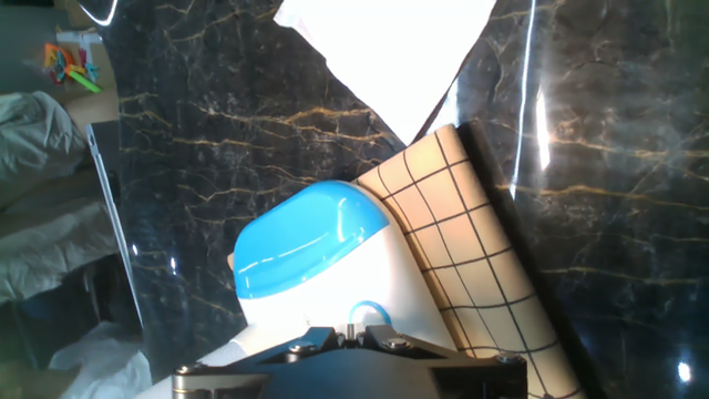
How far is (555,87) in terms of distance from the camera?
21.9 centimetres

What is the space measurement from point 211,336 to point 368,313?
0.762ft

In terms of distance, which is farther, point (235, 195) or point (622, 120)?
point (235, 195)

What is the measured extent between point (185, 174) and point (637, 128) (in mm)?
339

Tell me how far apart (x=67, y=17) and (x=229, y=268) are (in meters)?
1.42

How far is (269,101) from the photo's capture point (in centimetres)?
33.7

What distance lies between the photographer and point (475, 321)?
0.26 metres

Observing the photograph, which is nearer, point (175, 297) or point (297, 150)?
point (297, 150)

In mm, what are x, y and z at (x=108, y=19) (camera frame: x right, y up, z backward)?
(-220, 154, -443)

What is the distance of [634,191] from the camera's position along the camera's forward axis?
209mm

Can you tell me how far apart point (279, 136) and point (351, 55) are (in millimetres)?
85

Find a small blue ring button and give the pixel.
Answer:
[363, 314]

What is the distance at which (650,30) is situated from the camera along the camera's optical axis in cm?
19.3

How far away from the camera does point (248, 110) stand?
0.35 metres

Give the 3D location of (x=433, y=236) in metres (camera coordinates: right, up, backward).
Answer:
(0.040, -0.022, -0.262)

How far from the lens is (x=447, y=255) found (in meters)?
0.26

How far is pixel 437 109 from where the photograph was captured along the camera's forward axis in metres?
0.26

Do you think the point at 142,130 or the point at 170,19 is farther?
the point at 142,130
